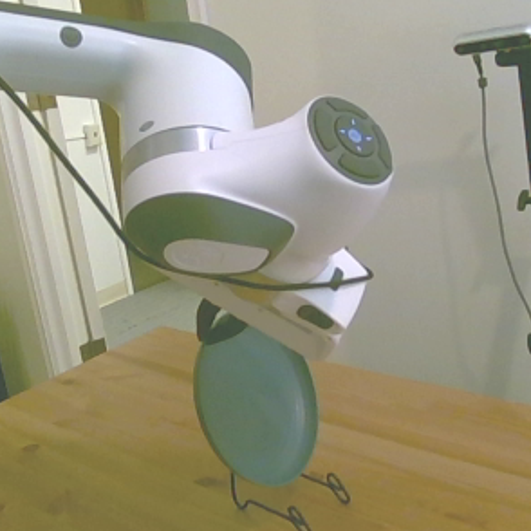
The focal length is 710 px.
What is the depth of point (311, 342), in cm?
63.3
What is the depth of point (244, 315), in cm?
64.5
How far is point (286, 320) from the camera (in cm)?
62.5
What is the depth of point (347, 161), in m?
0.446
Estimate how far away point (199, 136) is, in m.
0.455
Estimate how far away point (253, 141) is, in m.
0.451
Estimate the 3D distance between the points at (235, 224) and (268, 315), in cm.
19.6
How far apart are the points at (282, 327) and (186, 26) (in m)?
0.274
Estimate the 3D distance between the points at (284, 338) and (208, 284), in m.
0.085
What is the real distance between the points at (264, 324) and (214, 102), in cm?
23.9
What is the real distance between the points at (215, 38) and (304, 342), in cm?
27.8
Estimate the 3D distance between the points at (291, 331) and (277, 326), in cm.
1.4
